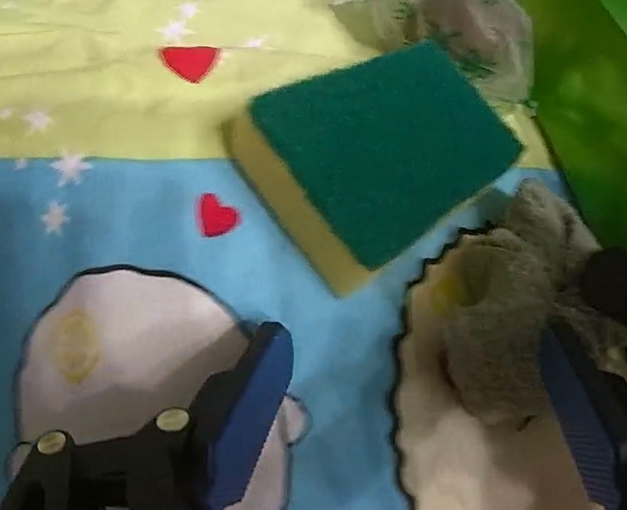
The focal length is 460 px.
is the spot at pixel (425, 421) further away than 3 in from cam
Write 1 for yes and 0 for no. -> 1
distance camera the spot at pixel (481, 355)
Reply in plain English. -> I'd estimate 5.0 in.
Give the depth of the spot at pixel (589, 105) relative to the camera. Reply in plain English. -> 7.3 in or so.
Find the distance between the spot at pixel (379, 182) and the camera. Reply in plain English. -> The depth is 5.2 in.
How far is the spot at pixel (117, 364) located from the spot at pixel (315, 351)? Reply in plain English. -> Roughly 2.3 in in a straight line.
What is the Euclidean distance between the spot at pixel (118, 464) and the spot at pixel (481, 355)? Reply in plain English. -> Best guess: 4.0 in.
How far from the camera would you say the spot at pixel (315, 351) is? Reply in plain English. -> Depth: 5.3 in.
